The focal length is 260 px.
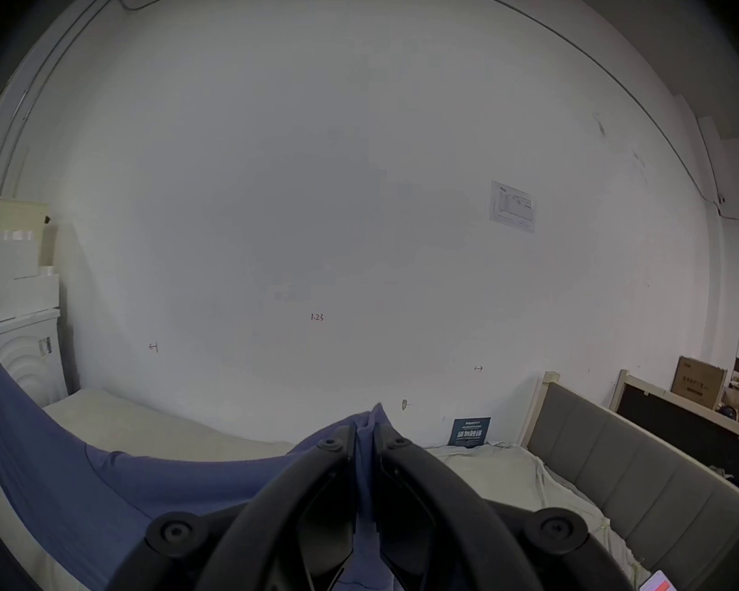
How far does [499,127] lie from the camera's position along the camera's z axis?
838 millimetres

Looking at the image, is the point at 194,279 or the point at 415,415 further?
the point at 415,415

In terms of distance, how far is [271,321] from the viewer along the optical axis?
0.784 m

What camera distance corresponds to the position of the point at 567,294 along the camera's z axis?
917 millimetres

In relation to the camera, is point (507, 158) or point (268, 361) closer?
point (268, 361)

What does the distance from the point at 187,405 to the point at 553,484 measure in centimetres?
131.9

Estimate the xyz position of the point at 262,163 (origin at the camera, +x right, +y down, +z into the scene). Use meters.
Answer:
(-0.352, -0.443, 0.745)

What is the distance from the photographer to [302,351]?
0.801 meters

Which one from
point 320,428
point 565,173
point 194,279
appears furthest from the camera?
point 565,173

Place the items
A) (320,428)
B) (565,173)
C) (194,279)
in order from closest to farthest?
(194,279) → (320,428) → (565,173)

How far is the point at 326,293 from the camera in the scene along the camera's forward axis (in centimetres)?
80.1

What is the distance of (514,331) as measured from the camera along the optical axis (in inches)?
35.12

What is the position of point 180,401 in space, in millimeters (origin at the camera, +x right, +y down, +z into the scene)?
(-721, 386, 752)

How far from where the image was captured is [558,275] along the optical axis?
0.906 metres

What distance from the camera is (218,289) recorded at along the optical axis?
0.756 meters

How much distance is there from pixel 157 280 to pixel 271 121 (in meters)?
0.689

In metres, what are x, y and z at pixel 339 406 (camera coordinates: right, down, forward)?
(-0.103, 0.379, 0.826)

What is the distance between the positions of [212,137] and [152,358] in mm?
846

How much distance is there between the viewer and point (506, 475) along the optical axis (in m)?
0.638

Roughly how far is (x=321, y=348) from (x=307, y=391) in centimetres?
16.2

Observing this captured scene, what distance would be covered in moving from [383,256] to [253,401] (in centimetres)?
66.7

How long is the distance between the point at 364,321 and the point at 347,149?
57.8cm
